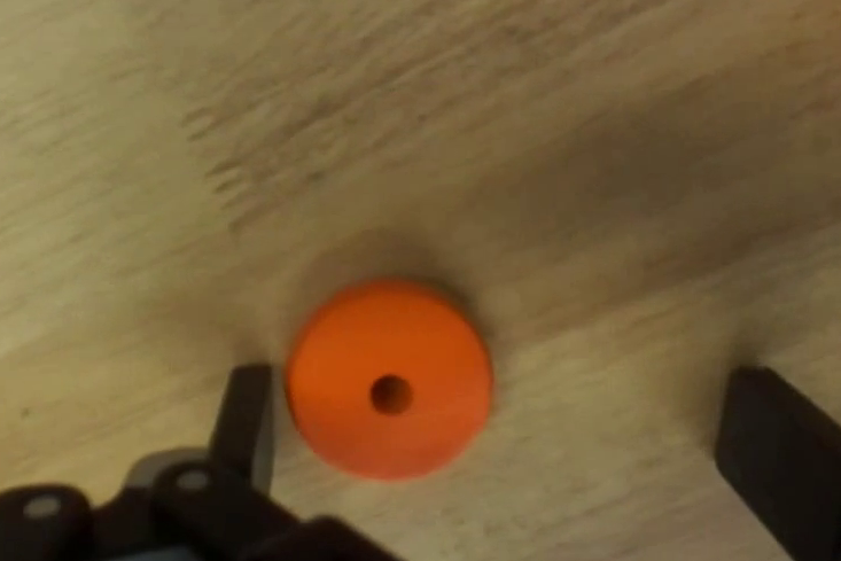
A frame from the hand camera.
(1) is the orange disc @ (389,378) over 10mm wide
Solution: Yes.
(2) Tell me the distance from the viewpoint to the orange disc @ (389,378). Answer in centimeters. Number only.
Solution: 15.0
